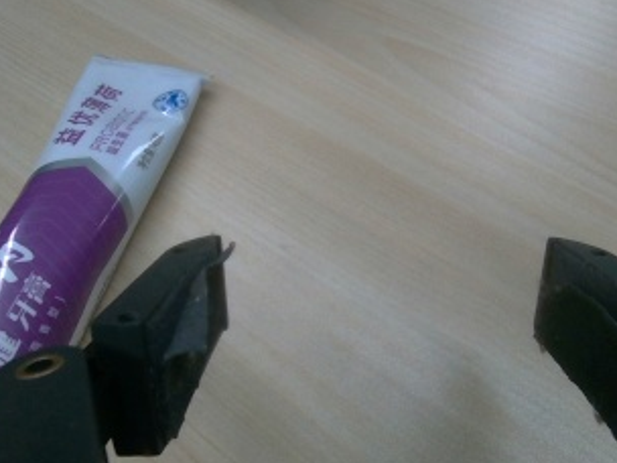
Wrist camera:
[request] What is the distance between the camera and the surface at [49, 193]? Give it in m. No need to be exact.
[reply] ~0.13m
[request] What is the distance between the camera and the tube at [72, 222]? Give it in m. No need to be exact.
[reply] ~0.13m
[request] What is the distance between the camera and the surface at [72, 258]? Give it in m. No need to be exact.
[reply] ~0.12m
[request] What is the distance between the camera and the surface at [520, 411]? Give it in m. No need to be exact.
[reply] ~0.12m
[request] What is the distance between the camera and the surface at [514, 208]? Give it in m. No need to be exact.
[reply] ~0.15m
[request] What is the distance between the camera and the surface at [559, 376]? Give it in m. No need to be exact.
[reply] ~0.12m
